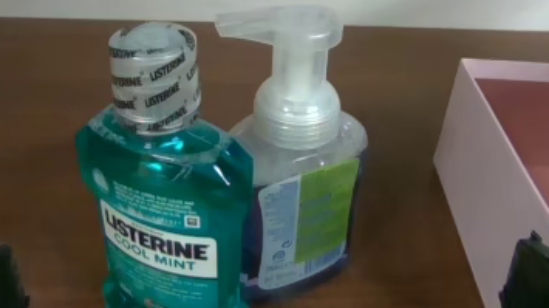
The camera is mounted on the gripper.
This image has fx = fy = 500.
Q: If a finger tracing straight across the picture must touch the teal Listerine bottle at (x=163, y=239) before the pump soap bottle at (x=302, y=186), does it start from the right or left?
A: Left
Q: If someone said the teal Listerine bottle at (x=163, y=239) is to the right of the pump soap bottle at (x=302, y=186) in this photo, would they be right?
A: No
